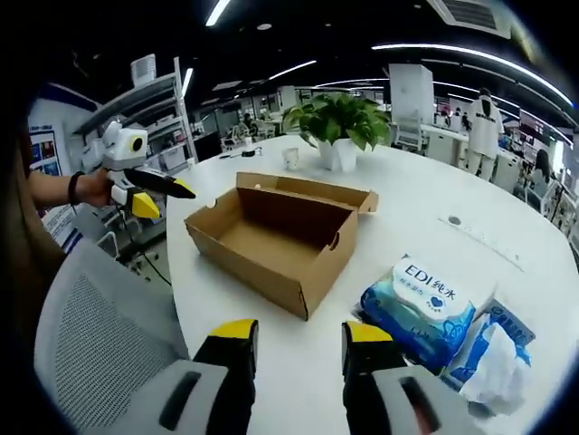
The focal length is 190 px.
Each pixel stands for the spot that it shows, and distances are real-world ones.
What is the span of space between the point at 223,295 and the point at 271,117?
257.24 inches

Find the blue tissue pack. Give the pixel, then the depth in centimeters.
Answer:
[418,310], 16.1 centimeters

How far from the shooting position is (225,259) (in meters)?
0.288

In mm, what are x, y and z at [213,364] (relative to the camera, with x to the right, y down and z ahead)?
(-36, 55, 61)

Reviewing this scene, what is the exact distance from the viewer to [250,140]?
1.456m

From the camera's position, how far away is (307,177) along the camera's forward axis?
26.07 inches

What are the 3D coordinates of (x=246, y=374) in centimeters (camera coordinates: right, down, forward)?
(-2.5, 6.6, 6.9)

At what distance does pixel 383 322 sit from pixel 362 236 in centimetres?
19.7

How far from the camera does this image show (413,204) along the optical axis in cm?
44.3

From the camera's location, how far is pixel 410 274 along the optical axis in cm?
20.1

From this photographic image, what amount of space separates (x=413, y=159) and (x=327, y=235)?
75.9 centimetres

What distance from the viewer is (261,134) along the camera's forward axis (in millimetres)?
5282

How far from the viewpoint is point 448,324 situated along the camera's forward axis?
0.454ft

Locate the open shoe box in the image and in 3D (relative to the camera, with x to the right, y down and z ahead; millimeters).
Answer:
[271,237], at (-57, 9, 394)

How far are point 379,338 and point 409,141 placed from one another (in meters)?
3.432

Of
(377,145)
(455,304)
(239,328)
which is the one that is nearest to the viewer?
(239,328)

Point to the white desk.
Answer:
(507, 227)

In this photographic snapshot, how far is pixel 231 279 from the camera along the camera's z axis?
317 millimetres

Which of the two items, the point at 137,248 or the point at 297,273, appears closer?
the point at 297,273

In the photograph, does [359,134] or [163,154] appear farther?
[163,154]
